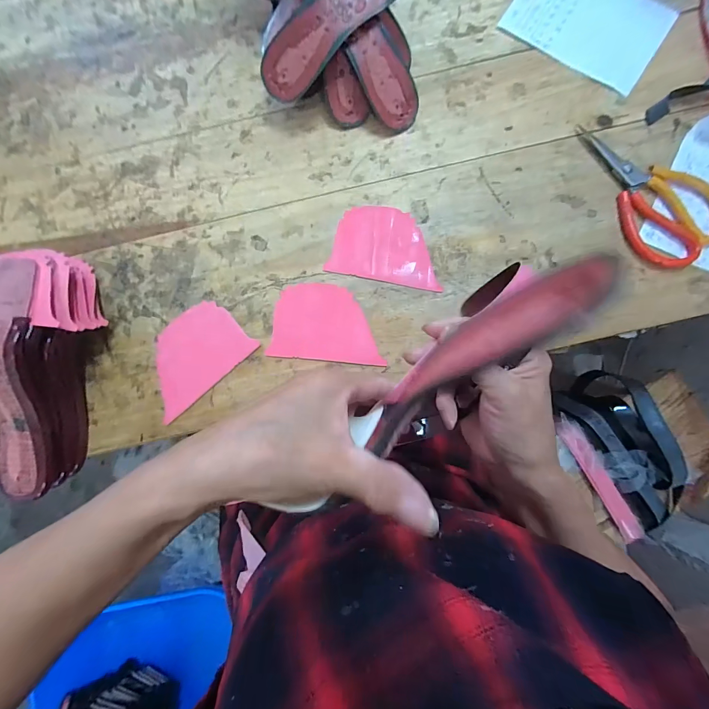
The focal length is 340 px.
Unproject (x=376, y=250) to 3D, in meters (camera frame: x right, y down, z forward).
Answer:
(0.026, -0.122, 0.395)

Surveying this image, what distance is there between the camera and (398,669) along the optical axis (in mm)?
158

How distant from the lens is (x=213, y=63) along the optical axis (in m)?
0.431

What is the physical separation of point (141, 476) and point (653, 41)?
697mm

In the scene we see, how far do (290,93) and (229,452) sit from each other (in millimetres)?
408

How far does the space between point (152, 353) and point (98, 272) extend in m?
0.122

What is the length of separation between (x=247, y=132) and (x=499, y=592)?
0.520m

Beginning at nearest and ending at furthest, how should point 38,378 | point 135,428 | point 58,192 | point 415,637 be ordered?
point 415,637 < point 38,378 < point 135,428 < point 58,192

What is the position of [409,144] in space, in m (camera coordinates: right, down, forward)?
(0.067, -0.254, 0.409)

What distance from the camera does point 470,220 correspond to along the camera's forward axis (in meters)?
0.398

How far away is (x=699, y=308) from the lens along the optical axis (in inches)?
15.06

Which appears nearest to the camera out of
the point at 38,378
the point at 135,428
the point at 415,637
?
the point at 415,637

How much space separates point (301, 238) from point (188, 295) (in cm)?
14.9

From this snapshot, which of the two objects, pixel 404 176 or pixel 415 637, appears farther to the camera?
pixel 404 176

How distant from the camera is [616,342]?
102.4cm

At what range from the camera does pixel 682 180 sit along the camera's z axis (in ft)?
1.332

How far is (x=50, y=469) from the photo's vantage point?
1.121 feet

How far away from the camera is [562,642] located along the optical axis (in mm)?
169

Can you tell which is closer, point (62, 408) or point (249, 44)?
point (62, 408)

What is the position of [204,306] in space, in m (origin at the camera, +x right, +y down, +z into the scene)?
(-0.174, -0.056, 0.392)

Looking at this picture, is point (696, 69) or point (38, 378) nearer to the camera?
point (38, 378)

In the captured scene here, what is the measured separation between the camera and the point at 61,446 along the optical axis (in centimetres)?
35.3

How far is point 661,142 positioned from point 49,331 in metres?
0.711
